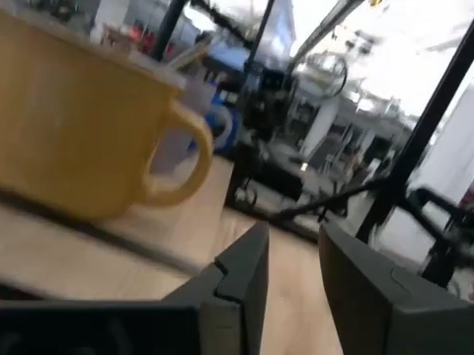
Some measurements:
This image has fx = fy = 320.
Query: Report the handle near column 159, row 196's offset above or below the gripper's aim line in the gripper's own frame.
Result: down by 1.0 in
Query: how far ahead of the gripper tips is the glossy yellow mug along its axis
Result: about 2.7 in
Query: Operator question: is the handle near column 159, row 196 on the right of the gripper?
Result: no
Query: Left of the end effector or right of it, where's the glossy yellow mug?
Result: left
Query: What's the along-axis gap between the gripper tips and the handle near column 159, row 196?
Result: about 3.8 in
